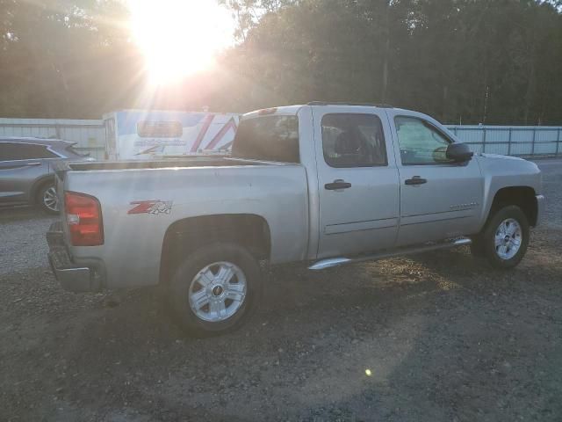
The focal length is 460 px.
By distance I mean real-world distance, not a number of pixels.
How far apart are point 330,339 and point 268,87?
1199 inches

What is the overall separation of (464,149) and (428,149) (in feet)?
1.25

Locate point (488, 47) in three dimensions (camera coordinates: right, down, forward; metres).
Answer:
(19.45, -15.25, 43.00)

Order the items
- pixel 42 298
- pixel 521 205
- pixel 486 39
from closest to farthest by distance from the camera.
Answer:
pixel 42 298 < pixel 521 205 < pixel 486 39

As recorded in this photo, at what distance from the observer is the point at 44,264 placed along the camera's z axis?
5.78m

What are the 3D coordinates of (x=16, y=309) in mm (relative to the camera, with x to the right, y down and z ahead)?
(-2507, 927, 4348)

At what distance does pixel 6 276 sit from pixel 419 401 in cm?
473

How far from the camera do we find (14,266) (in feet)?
18.7

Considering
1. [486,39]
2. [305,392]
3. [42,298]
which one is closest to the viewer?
[305,392]

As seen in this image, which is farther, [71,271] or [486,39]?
[486,39]

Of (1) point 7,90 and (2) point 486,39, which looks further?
(2) point 486,39

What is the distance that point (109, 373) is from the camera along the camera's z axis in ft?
10.6

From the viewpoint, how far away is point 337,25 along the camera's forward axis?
3155cm

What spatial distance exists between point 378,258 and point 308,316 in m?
0.87

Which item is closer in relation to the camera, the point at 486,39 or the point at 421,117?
the point at 421,117

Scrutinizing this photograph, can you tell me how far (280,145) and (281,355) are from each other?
77.7 inches

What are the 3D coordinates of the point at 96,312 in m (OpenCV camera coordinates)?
(-1.72, 0.94, 4.27)

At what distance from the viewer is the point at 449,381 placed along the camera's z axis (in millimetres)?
3105

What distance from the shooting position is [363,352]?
3.50 m

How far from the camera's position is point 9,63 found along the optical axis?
31.4 meters

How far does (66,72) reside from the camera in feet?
110

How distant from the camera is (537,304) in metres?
4.40

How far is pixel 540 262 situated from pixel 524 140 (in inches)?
941
